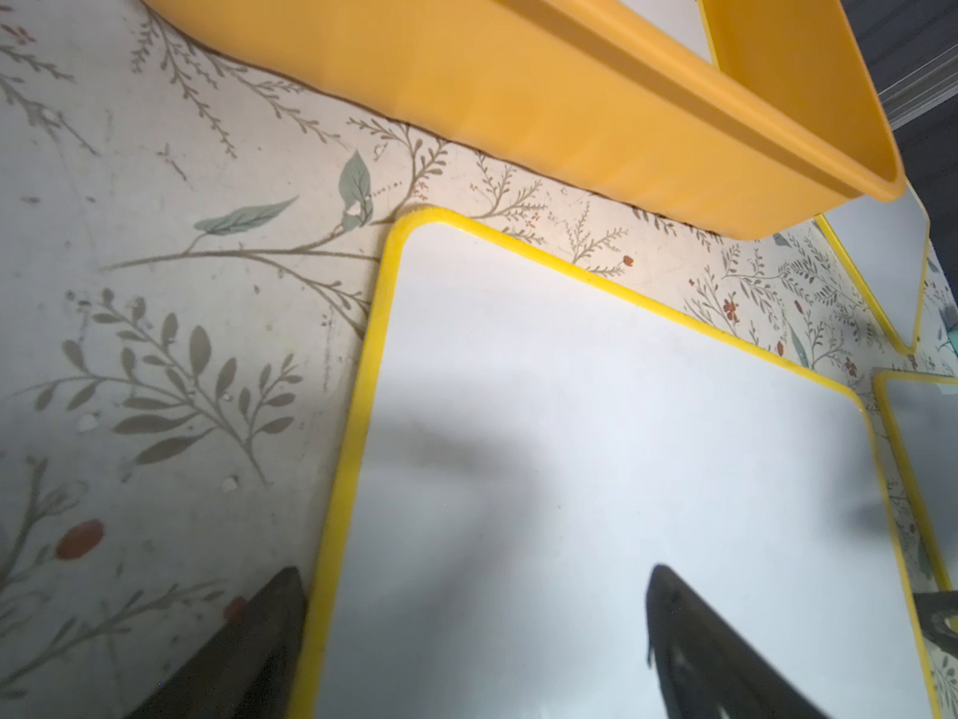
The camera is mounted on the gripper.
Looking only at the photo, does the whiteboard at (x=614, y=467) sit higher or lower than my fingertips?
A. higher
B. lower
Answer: A
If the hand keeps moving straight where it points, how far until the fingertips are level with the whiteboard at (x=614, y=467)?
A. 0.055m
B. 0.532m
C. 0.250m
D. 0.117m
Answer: A
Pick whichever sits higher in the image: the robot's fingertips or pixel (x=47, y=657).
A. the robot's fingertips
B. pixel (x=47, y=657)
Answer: A
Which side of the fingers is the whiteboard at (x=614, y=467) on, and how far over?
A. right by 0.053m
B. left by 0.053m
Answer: A
